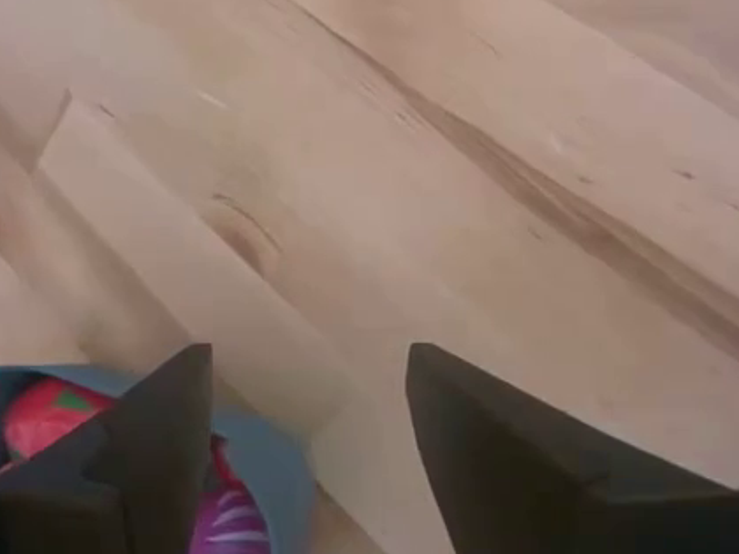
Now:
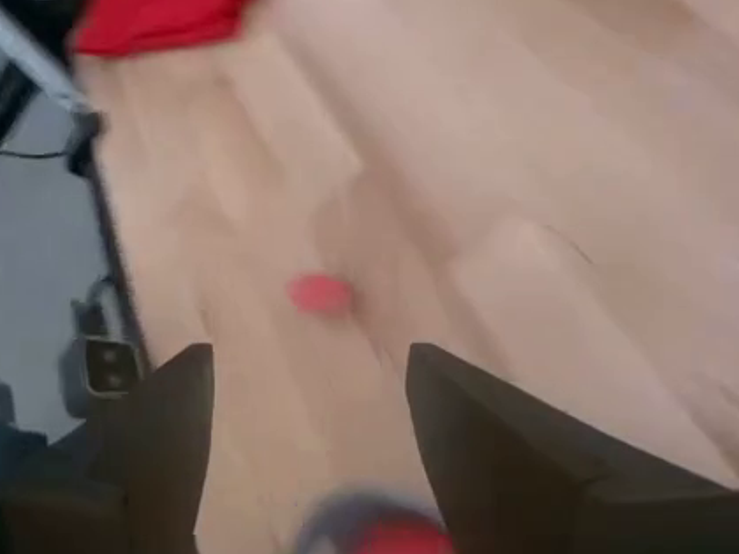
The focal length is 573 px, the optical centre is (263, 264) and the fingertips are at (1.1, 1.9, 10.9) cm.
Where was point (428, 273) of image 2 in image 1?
[26, 175]
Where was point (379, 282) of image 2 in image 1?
out of view
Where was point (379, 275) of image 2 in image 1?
out of view
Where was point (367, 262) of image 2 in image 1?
out of view
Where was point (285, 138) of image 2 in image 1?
out of view
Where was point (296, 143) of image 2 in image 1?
out of view
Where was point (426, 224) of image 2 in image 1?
[12, 129]
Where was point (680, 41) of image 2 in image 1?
out of view
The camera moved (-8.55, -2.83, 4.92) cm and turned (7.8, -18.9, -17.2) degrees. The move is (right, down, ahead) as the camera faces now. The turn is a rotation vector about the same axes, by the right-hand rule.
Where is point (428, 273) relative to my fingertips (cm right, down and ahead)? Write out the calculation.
Same point in image 1: (26, 175)
Lens distortion: small
Corrected for the turn = (26, 175) rotated by (-7.8, 18.9, 17.2) degrees = (249, 223)
Shift in x = 249 − 428 = -179 px
Pixels from centre = 249 − 263 = -14 px
Depth = (focal length × move right − pixels from centre × move ahead) / shift = (573 × (-8.55) − (-14) × 4.92) / (-179) = (-4899.15 − (-68.88)) / (-179) = -4830.27 / (-179) = 27.0 cm
Right of the camera = (x − centre x) × depth / focal length = (428 − 263) × 27.0 / 573 = 7.8 cm
Down from the camera = (y − centre y) × depth / focal length = (273 − 264) × 27.0 / 573 = 0.4 cm
From the fingertips = (right, down, depth) − fingertips = (7.8, 0.4, 27.0) − (1.1, 1.9, 10.9) = (6.7, -1.5, 16.1) cm
Between the fingers? no
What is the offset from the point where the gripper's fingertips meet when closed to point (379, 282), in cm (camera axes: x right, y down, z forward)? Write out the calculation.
Same point in image 1: out of view, so can't triangulate
Depth ≈ 28.3 cm
Right of the camera = (x − centre x) × depth / focal length = (379 − 263) × 28.3 / 573 = 5.7 cm
Down from the camera = (y − centre y) × depth / focal length = (282 − 264) × 28.3 / 573 = 0.9 cm
From the fingertips = (right, down, depth) − fingertips = (5.7, 0.9, 28.3) − (1.1, 1.9, 10.9) = (4.6, -1.0, 17.4) cm
Between the fingers? no
